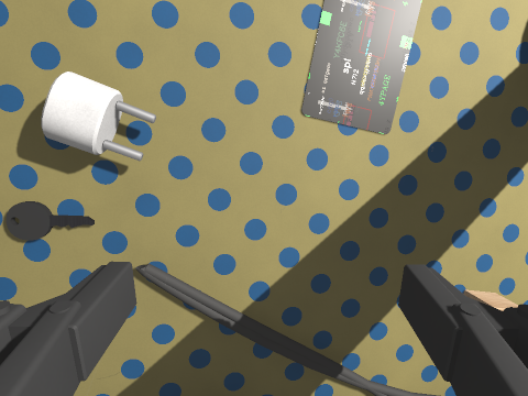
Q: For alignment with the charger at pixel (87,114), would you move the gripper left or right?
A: Going by the photo, left.
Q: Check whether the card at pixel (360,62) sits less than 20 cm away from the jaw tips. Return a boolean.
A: true
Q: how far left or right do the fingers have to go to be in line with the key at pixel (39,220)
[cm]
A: 11.4 cm left, more or less.
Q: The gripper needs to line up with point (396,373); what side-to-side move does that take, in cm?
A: 8.4 cm right to line up with point (396,373).
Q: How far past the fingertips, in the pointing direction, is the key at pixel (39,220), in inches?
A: 2.2 in ahead.
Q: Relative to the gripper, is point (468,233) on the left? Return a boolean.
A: false
